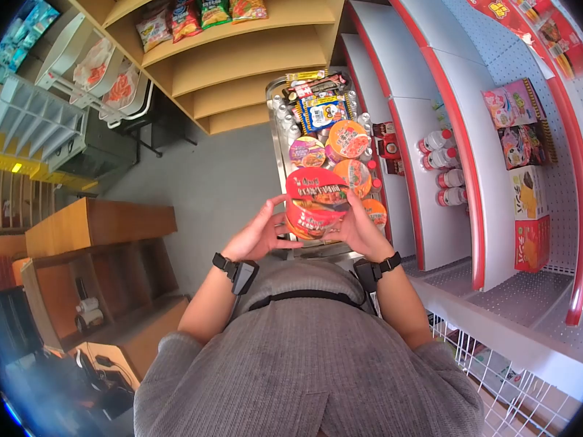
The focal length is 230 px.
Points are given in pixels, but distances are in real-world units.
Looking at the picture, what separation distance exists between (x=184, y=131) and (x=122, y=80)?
76.8 cm

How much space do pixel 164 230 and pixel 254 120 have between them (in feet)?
3.399

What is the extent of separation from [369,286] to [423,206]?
0.461m

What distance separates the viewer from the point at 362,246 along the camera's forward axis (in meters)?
0.451

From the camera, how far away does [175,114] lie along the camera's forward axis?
4.488ft

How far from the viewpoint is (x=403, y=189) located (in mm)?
1000

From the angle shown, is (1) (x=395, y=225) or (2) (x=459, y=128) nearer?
(2) (x=459, y=128)

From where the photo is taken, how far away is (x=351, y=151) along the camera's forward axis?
69.8 centimetres

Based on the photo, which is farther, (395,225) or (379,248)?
(395,225)

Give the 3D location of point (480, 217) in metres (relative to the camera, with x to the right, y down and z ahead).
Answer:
(0.463, 0.000, 0.404)

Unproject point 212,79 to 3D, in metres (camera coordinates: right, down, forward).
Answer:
(-0.472, -0.827, 1.092)

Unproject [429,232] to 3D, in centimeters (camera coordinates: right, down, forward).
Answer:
(50.2, 5.1, 70.8)

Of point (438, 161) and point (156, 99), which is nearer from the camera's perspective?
point (438, 161)

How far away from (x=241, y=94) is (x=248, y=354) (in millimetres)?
1526

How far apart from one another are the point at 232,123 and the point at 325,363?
65.59 inches

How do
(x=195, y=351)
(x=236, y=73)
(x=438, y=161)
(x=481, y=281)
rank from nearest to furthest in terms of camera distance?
(x=195, y=351)
(x=481, y=281)
(x=438, y=161)
(x=236, y=73)

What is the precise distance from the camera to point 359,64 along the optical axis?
3.301 feet

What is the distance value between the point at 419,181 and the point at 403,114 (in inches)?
10.78

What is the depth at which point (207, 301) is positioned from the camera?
1.269 feet

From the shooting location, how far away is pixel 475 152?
398 millimetres

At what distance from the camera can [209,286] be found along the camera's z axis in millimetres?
400

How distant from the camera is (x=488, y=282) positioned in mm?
392

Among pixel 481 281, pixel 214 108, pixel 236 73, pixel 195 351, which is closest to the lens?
pixel 195 351
